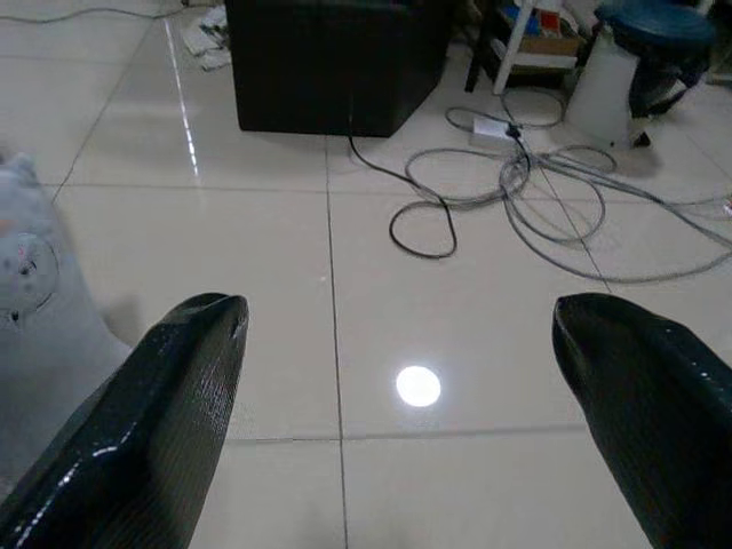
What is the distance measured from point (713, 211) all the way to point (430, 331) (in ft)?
2.572

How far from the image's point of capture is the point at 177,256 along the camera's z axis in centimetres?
83.8

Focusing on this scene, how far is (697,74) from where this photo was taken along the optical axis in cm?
102.9

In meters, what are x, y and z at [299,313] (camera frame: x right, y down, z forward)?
(-0.111, 0.071, 0.788)

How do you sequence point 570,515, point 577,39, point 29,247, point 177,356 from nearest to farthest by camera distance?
point 177,356 → point 29,247 → point 570,515 → point 577,39

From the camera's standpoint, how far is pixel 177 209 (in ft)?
2.988

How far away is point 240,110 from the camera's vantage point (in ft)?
3.509

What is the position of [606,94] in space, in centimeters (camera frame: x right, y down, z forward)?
(58.0, -42.6, 111.1)

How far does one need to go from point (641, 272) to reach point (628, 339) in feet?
3.201

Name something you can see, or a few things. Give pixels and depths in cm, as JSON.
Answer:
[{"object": "pillow", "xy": [33, 309], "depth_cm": 43.0}]

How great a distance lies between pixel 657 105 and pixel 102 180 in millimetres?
1246

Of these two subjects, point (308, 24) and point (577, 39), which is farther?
point (577, 39)

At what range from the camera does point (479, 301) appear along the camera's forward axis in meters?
0.837

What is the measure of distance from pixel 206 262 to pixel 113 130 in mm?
476

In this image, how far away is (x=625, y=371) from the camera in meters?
0.077

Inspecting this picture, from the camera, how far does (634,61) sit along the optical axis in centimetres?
103.0

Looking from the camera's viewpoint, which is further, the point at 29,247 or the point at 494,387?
the point at 494,387

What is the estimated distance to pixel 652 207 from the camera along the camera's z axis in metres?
1.056
